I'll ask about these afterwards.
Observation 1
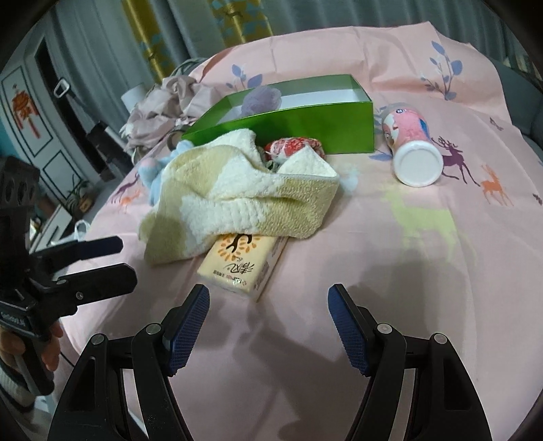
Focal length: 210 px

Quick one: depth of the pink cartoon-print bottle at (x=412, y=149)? Around 5.9 in.
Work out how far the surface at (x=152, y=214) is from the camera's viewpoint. Estimated at 8.5 in.
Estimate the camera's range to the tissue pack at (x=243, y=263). 5.8 in from the camera.
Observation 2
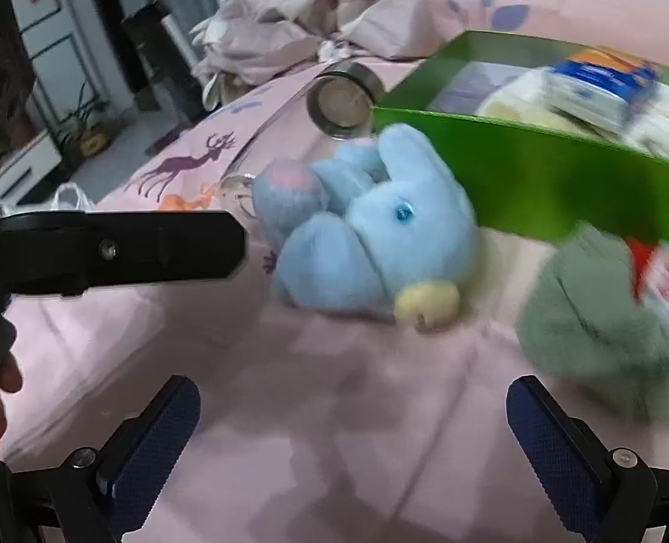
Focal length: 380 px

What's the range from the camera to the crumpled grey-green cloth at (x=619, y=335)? Maybe 4.3 in.
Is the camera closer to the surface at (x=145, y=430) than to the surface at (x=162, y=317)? yes
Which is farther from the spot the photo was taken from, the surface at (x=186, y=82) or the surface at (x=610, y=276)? The surface at (x=186, y=82) is more distant.
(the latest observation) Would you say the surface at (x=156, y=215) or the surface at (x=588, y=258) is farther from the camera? The surface at (x=588, y=258) is the farther one.
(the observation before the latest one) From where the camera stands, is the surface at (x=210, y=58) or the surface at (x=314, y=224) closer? The surface at (x=314, y=224) is in front.
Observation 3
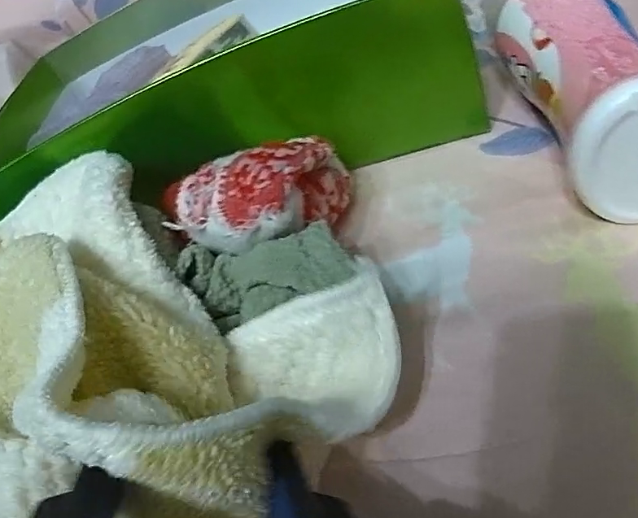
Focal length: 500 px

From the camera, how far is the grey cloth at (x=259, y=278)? 5.5 in, roughly.
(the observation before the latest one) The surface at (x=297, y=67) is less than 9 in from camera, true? no
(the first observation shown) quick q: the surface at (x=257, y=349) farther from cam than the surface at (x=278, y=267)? no
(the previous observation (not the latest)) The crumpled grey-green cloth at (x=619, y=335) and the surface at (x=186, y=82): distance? 52.0 in or so.
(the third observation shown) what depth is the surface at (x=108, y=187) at About 6.2 in.
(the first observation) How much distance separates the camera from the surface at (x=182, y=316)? Around 3.2 in.
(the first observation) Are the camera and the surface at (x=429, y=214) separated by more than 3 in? yes
